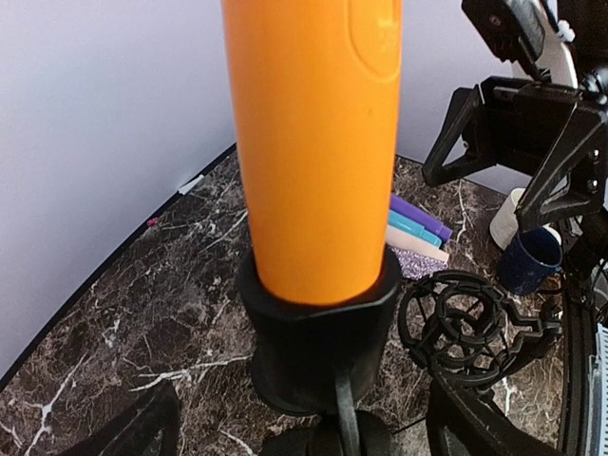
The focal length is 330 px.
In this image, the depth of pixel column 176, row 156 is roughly 57 cm.
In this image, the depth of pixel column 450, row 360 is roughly 20 cm.
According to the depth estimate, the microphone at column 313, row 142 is 5 cm from the camera.
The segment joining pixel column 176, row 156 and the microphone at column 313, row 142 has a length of 58 cm.
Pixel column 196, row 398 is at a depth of 33 cm.
